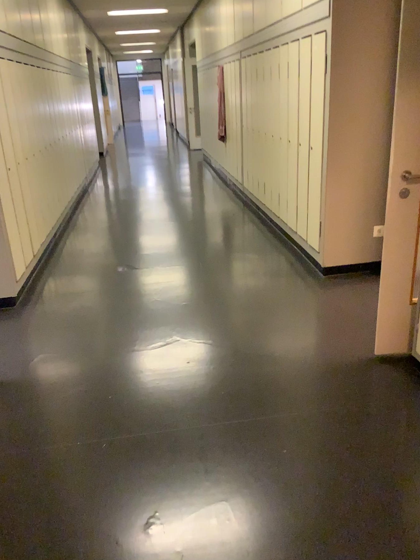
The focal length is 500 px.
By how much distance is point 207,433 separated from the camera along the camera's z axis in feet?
7.40

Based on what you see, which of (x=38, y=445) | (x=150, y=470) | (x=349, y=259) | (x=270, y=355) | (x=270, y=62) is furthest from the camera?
(x=270, y=62)

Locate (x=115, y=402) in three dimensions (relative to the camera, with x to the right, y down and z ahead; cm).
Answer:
(-48, 62, 251)

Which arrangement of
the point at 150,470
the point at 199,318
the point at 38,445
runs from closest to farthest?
the point at 150,470 → the point at 38,445 → the point at 199,318

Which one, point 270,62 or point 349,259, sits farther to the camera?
point 270,62

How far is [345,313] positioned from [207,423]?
1421 mm

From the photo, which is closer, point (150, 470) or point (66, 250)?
point (150, 470)

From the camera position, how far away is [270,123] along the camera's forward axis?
4.97 metres

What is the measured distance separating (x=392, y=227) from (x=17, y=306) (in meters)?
2.72

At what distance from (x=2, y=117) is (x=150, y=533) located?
3.04 m

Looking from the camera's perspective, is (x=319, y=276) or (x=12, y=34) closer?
(x=319, y=276)

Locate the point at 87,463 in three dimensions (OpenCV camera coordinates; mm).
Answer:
(-520, 779, 2103)

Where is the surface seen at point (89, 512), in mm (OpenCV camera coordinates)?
(-450, 871, 1856)

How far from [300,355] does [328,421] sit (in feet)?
1.98

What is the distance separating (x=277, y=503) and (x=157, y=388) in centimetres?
95

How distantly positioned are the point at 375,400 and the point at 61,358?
5.86 ft

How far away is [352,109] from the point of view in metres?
3.54

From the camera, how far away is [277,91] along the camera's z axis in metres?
4.67

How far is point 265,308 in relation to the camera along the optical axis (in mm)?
3468

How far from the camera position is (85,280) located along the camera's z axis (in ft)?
13.7

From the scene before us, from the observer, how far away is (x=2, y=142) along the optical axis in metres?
3.53

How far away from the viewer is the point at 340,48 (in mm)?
3360

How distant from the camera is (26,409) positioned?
8.16 feet
